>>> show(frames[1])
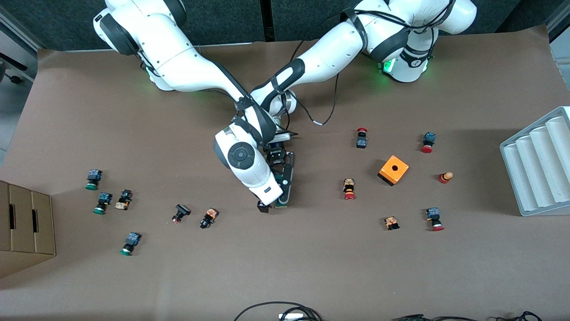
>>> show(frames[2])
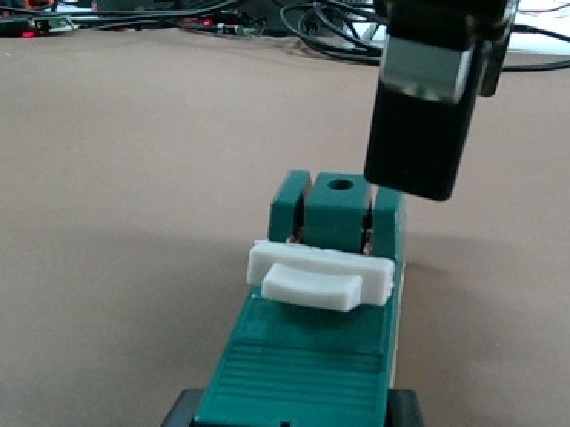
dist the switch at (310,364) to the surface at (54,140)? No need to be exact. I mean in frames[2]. Around 29cm
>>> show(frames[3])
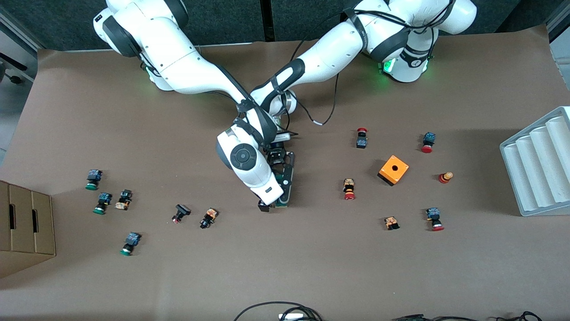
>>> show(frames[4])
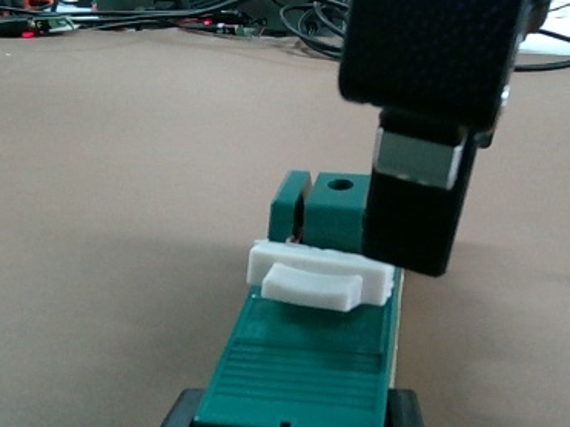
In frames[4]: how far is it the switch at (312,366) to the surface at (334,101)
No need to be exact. Around 32cm
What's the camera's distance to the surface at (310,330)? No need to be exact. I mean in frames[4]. Around 16cm
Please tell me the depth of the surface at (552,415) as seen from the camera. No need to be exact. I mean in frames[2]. Around 17cm
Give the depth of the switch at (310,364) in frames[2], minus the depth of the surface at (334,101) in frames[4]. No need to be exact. -29cm
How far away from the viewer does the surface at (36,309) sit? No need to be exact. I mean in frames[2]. Around 23cm
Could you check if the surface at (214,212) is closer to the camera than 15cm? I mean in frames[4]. Nope
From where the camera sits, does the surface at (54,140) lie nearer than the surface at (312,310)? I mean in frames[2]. Nope
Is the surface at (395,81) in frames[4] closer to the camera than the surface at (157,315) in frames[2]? Yep
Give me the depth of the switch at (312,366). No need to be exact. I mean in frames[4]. Around 15cm
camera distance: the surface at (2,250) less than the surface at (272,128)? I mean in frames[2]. Yep
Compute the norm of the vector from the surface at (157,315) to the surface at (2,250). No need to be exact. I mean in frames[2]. Around 9cm
